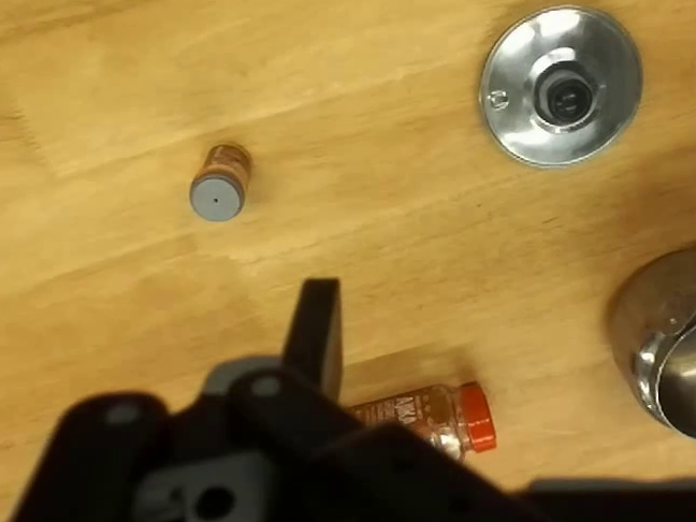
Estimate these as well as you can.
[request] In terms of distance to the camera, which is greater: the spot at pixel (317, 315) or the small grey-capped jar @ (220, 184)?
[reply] small grey-capped jar @ (220, 184)
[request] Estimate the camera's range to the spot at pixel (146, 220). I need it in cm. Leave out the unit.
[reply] 48.5
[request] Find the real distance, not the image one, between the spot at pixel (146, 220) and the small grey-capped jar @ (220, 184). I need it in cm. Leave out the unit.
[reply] 8.6
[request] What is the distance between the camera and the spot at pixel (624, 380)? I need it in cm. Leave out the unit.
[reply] 54.5
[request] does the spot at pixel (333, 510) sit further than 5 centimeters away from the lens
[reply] yes
